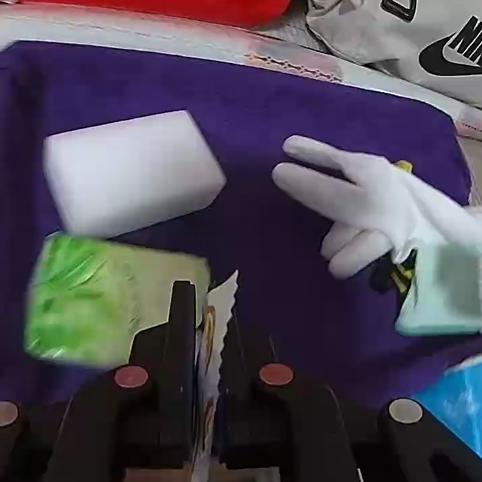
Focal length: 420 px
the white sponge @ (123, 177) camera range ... 19.5 cm.
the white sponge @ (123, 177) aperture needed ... 5.5 cm.
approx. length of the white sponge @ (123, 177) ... 8.4 cm.
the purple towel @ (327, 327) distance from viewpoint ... 22.3 cm.
